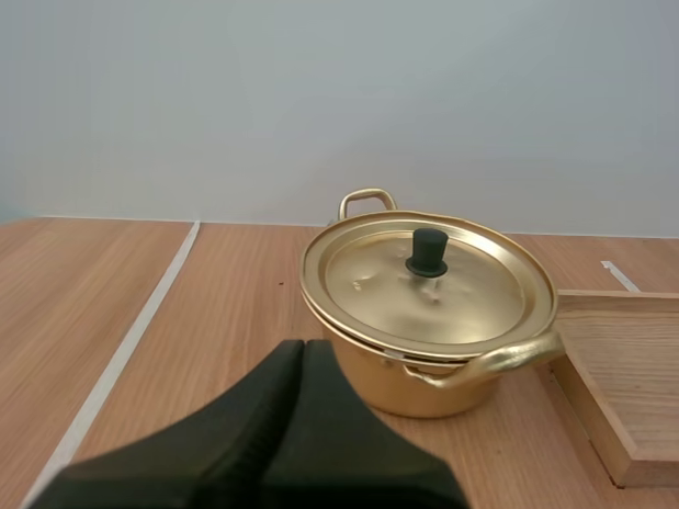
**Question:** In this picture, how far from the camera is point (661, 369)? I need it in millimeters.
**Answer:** 303 millimeters.

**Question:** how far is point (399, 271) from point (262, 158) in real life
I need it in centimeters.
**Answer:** 24.2 centimeters.

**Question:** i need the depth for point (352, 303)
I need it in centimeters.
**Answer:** 26.1 centimeters.

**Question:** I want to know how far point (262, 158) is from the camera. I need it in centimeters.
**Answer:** 45.7 centimeters.

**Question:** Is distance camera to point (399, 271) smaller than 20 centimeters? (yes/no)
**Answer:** No.

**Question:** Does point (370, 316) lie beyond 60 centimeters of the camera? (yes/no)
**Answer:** No.

